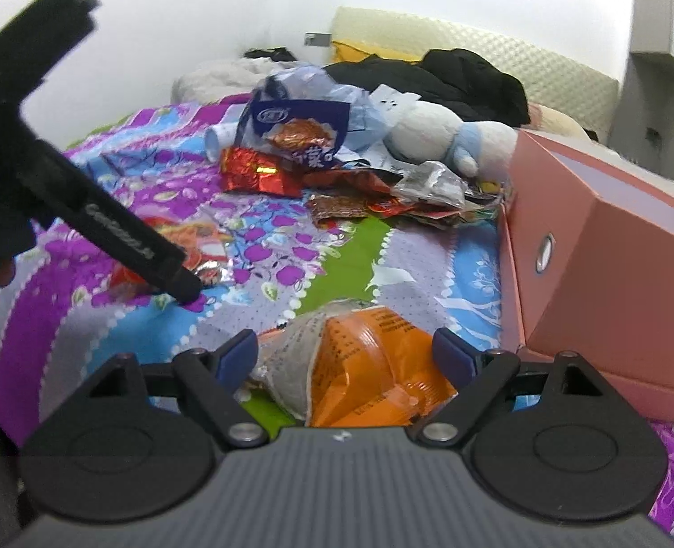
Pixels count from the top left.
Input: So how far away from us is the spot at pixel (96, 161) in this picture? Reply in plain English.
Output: The depth is 310 millimetres.
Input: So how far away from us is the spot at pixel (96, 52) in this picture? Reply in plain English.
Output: The depth is 766 millimetres.
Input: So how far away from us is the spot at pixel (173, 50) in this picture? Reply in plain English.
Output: The depth is 1135 millimetres.
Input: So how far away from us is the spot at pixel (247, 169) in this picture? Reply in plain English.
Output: The depth is 343 millimetres.
